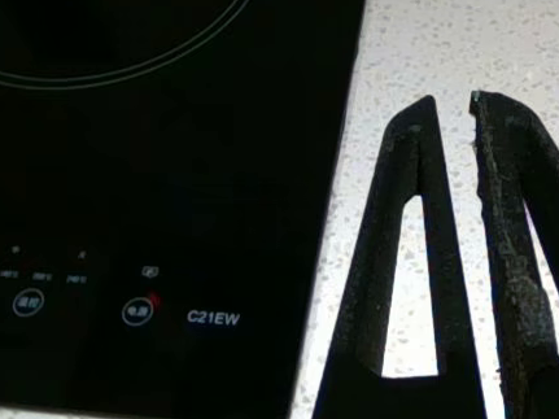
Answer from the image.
Which one is less deep in the scene, point x=156, y=86 or point x=149, y=318? Answer: point x=149, y=318
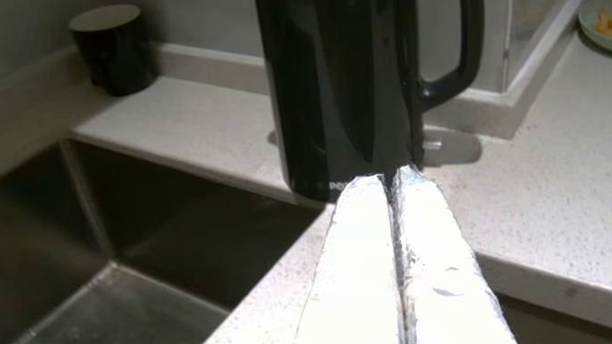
Which one is less deep in the scene, point x=332, y=39 or point x=454, y=133? Answer: point x=332, y=39
